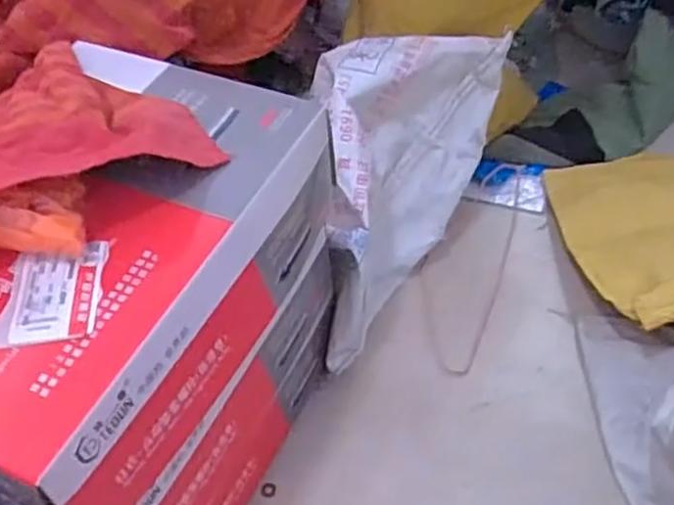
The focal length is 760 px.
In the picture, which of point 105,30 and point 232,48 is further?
point 232,48

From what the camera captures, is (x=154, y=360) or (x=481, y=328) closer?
(x=154, y=360)

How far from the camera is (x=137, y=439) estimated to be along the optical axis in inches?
21.67

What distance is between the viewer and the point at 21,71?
0.738m

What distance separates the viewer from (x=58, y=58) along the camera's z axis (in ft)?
2.399

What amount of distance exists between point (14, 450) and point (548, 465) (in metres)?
0.569

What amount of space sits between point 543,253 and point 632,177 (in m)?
0.179

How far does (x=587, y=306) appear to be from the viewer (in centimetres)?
95.4

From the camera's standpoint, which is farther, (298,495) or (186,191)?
(298,495)

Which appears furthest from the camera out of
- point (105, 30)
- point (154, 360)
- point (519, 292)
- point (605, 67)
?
point (605, 67)

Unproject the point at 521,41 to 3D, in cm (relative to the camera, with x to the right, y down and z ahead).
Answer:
(30.4, -34.7, 124.2)

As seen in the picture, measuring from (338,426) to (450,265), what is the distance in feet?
0.894

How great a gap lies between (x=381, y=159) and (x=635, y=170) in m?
0.391

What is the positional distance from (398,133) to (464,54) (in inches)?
4.79

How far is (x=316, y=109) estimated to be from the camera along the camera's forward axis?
0.682 m

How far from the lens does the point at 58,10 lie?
2.534ft

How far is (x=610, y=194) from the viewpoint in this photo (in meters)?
1.047

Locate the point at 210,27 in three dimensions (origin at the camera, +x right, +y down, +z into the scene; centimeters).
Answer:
(-14.9, -26.5, 89.6)

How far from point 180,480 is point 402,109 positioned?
0.495 meters

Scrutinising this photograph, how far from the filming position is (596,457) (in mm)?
833

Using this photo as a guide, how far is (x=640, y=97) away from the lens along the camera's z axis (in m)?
1.097

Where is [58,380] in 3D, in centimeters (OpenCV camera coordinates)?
(-18.8, 8.6, 51.6)

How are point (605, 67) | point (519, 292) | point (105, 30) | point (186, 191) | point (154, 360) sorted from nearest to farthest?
point (154, 360)
point (186, 191)
point (105, 30)
point (519, 292)
point (605, 67)
